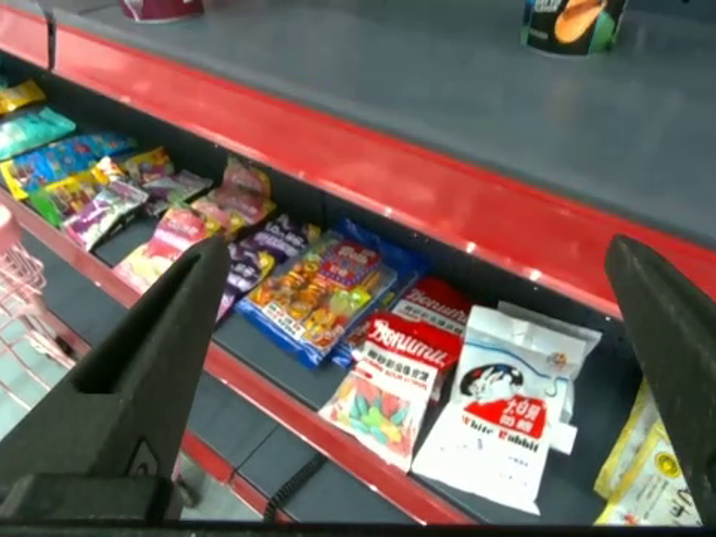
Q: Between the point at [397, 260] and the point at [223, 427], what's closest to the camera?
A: point at [397, 260]
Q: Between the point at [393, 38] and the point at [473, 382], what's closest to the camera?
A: point at [393, 38]
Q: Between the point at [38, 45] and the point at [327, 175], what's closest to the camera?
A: point at [327, 175]
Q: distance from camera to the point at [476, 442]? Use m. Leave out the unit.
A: 0.540
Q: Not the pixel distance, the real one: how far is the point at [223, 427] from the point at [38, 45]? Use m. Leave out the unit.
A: 0.798
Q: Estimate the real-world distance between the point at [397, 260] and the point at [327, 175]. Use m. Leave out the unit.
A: 0.466
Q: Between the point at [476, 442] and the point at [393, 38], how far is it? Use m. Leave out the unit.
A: 0.419
